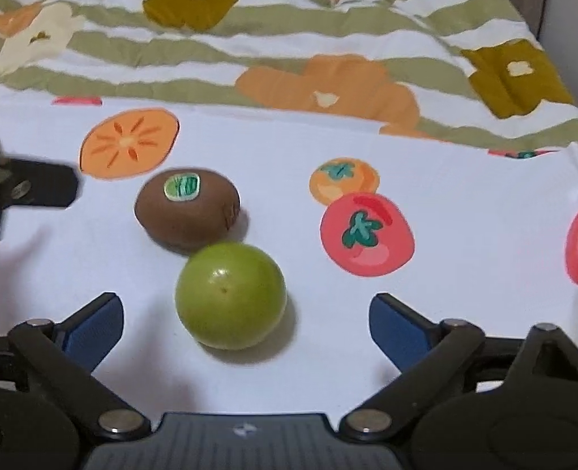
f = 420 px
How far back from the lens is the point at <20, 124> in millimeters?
The distance between the lens and the point at <20, 124> is 335 millimeters.
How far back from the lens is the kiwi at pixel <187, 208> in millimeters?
The distance between the lens and the kiwi at pixel <187, 208> is 229 millimeters.
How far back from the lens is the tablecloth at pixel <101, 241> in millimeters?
The distance between the lens and the tablecloth at pixel <101, 241> is 257 millimeters.
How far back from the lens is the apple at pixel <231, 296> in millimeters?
The distance between the lens and the apple at pixel <231, 296> is 185 millimeters.
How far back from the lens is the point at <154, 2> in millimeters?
The distance between the lens and the point at <154, 2> is 841 millimeters.
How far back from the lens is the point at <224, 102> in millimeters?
The distance between the lens and the point at <224, 102> is 610 millimeters.
